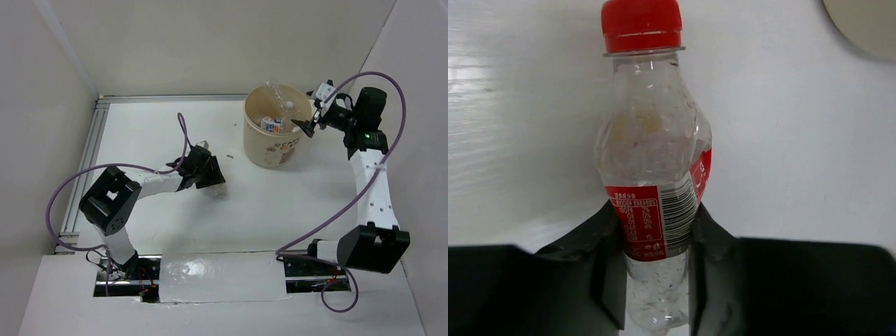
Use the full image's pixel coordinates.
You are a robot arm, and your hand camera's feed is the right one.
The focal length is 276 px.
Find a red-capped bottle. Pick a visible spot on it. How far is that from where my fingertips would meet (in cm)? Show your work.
Where the fingertips would meet: at (660, 201), depth: about 14.9 cm
Red-capped bottle: at (652, 155), depth: about 9.9 cm
Forward = object depth - fingertip depth = 9.9 - 14.9 = -5.0 cm
Right of the fingertips: about -0.1 cm
Down from the fingertips: about -2.2 cm
Total distance = sqrt(forward^2 + right^2 + down^2) = sqrt((-5.0)^2 + (-0.1)^2 + (-2.2)^2) = 5.5 cm
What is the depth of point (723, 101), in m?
0.177
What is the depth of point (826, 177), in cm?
25.5
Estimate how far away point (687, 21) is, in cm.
15.1
